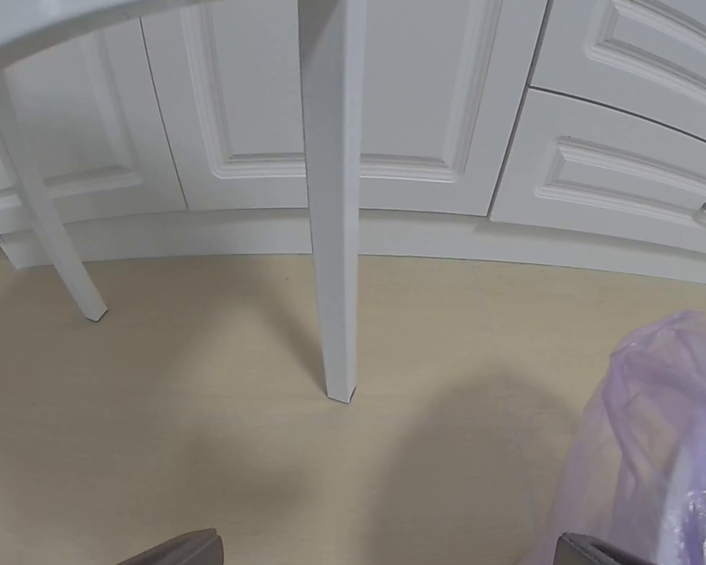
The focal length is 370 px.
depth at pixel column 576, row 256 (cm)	53.1
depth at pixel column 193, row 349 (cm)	42.6
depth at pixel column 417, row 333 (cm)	44.7
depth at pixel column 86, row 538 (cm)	26.0
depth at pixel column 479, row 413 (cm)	36.5
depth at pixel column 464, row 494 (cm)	30.1
